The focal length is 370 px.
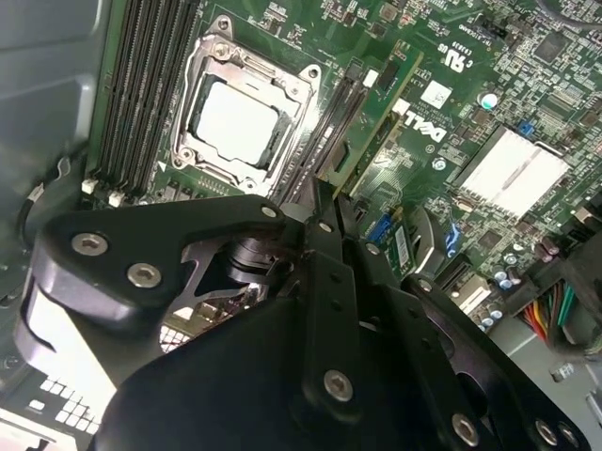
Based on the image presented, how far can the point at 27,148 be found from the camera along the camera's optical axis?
207mm

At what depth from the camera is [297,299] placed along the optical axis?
92 millimetres

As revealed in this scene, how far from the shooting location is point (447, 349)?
0.351 ft

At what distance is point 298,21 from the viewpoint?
0.199m

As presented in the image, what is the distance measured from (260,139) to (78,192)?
15.1cm

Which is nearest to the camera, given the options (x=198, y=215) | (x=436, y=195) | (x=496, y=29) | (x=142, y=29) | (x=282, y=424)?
(x=282, y=424)

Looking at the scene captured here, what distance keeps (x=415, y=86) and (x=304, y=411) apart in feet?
0.634

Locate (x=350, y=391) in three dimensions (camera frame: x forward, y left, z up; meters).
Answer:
(0.065, -0.009, -0.030)

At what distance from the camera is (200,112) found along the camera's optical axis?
228 millimetres

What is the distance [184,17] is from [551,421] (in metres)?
0.233

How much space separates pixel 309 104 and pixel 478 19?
9.7 cm

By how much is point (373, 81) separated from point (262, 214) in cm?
11.1

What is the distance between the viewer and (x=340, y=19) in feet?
0.645

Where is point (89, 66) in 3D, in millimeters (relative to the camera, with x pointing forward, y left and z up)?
(221, 126, 94)

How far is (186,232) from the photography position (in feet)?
0.296

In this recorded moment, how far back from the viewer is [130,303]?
0.067 m

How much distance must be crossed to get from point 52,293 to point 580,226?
0.910 ft

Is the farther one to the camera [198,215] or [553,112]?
[553,112]

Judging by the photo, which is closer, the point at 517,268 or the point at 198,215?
the point at 198,215

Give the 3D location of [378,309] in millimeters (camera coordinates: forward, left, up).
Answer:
(103, -22, -24)

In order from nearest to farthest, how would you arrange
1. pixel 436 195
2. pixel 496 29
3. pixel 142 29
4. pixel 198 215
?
pixel 198 215 < pixel 496 29 < pixel 142 29 < pixel 436 195

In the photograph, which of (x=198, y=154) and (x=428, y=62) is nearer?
(x=428, y=62)

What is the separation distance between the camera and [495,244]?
251mm
